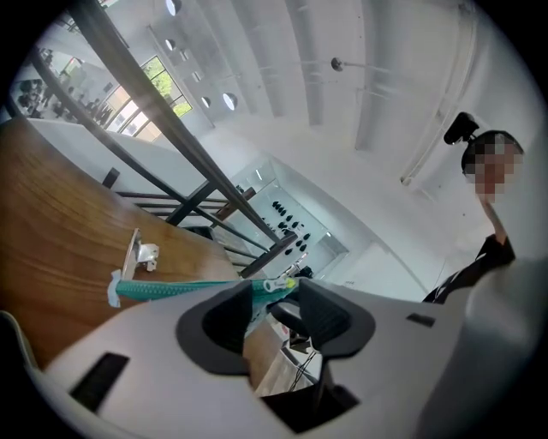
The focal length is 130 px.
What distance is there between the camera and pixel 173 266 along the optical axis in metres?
0.326

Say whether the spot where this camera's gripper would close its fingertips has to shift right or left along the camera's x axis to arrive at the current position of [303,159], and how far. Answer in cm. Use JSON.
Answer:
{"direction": "right", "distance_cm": 65.1}

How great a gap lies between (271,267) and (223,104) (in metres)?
7.250

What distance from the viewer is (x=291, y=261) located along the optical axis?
3.876m

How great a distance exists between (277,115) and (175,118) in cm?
484.4

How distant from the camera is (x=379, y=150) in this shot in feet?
6.878

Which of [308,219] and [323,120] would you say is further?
[308,219]

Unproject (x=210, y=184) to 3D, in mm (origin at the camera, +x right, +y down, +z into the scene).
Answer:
(-330, -167, 606)

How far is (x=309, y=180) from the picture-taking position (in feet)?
8.344

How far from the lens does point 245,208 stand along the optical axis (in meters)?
0.872

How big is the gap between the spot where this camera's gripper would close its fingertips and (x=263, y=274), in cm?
402.1

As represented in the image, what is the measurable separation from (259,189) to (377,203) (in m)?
3.847

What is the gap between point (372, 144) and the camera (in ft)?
7.055

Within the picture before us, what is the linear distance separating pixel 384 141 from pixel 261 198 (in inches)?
167.88

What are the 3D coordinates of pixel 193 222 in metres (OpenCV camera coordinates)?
(-1.678, 0.099, 2.380)

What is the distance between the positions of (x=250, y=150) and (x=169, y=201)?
9.408ft

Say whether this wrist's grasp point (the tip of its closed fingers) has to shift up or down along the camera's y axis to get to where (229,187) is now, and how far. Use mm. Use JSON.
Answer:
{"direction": "up", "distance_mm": 218}

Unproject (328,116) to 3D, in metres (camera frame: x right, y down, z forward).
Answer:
(1.329, -2.544, 2.608)

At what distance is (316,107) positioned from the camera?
2.690 m

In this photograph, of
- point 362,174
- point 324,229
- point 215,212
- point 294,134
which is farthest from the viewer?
point 324,229

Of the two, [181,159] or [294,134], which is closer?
[181,159]

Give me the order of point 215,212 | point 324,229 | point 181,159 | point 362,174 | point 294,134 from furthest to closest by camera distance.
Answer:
point 324,229, point 294,134, point 215,212, point 362,174, point 181,159

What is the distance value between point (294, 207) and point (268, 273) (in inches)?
96.59

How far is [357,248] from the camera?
345.0 cm

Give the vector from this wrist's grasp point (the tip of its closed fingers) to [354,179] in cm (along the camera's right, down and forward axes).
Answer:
(155.8, -81.0, 217.2)

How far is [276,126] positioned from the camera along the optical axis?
3768mm

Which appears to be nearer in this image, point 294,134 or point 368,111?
point 368,111
